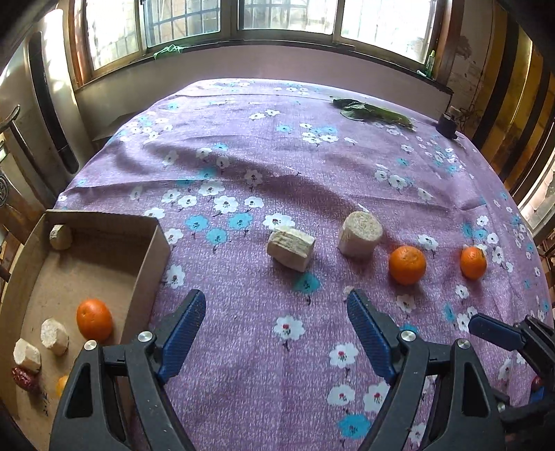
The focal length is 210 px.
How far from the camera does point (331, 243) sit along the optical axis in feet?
0.607

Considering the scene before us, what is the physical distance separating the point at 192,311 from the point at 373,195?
8.52 inches

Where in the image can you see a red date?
(24, 378)

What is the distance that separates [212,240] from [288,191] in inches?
3.48

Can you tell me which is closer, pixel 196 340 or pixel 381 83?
pixel 196 340

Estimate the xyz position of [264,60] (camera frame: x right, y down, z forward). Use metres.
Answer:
(-0.067, -0.942, 0.877)

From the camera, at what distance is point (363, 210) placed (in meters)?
0.191

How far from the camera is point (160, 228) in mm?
146

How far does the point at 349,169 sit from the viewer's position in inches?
9.77

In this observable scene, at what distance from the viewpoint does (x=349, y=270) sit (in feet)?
0.554

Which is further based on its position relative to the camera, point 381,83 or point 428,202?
point 381,83

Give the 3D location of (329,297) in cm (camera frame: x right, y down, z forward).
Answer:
(4.0, 4.9, 15.5)

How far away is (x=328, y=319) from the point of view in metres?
0.145

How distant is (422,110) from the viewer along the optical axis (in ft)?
2.986

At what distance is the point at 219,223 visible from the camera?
0.632 ft

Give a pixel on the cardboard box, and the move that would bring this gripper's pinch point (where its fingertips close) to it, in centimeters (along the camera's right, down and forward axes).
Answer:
[153, 257], offset (-9.1, -1.8, 0.6)

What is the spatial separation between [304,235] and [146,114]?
0.424m

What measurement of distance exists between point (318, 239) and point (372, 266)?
0.179ft

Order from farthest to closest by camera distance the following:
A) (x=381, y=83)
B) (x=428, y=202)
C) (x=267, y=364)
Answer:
(x=381, y=83)
(x=428, y=202)
(x=267, y=364)
